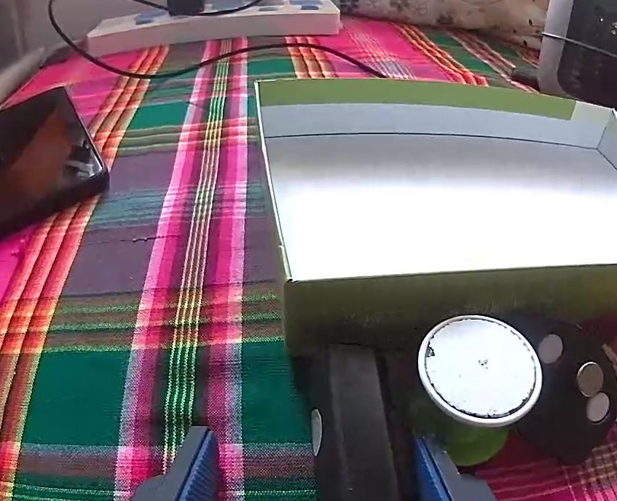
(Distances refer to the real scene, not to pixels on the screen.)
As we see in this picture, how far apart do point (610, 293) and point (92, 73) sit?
420mm

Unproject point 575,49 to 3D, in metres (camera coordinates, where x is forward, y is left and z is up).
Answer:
(0.291, -0.211, 0.172)

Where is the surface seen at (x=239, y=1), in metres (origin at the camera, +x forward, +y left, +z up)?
(0.438, 0.075, 0.277)

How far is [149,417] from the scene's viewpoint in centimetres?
12.6

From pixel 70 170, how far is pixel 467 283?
0.200 meters

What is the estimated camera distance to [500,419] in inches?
3.75

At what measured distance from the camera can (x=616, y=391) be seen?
0.383ft

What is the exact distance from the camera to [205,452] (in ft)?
0.345

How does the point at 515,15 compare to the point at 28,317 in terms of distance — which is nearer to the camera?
the point at 28,317

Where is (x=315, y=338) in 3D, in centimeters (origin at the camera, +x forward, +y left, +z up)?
(14.0, -0.2, -2.8)

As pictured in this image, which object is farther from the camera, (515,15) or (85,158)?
(515,15)

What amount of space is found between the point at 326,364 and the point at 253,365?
3.5cm

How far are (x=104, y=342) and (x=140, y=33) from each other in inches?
14.46

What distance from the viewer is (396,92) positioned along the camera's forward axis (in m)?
0.245

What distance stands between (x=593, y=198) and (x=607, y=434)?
16.0 cm

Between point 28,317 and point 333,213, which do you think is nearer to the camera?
point 28,317

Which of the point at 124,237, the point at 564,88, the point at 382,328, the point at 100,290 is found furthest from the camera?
the point at 564,88

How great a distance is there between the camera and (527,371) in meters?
0.104

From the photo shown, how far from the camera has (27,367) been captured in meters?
0.137

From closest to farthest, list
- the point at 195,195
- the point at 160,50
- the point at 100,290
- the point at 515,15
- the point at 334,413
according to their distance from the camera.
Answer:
the point at 334,413 < the point at 100,290 < the point at 195,195 < the point at 160,50 < the point at 515,15

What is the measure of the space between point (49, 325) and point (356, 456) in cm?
12.6

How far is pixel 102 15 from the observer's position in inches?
18.89

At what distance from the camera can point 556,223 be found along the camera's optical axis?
20.3cm
